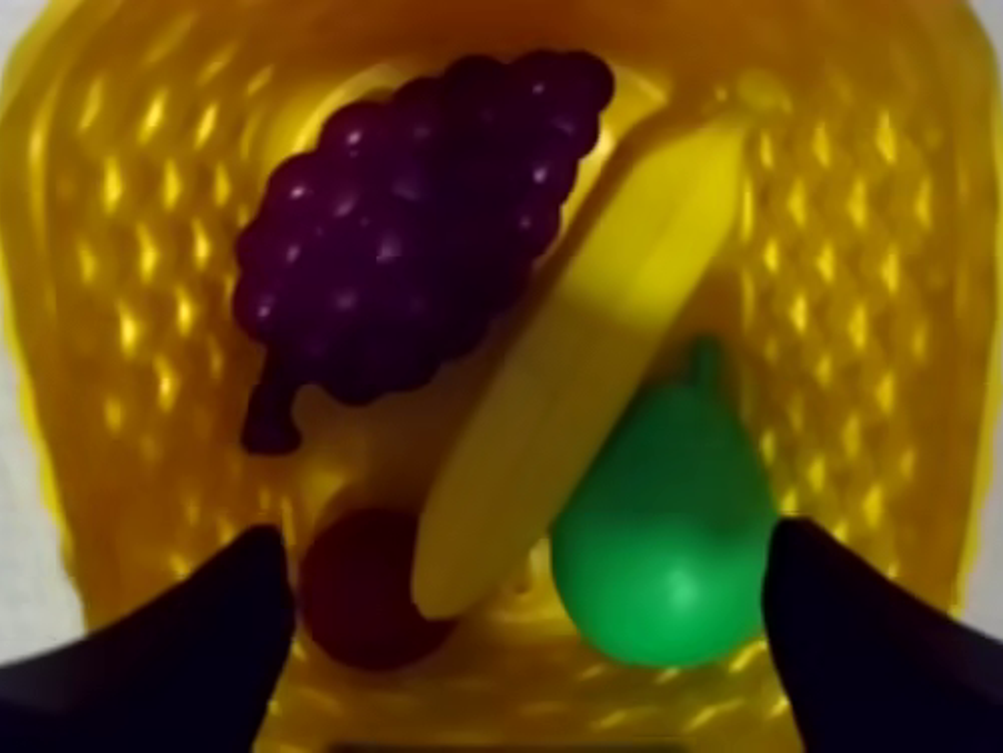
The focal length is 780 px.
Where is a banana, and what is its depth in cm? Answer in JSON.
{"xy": [565, 381], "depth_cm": 18.7}
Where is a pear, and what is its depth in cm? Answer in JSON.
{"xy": [665, 543], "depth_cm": 18.7}
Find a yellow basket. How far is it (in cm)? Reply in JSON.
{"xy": [63, 301], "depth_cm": 11.4}
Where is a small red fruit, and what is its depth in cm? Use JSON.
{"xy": [367, 593], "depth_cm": 19.9}
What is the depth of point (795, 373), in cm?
20.5
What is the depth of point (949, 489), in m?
0.151
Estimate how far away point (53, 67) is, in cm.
9.8
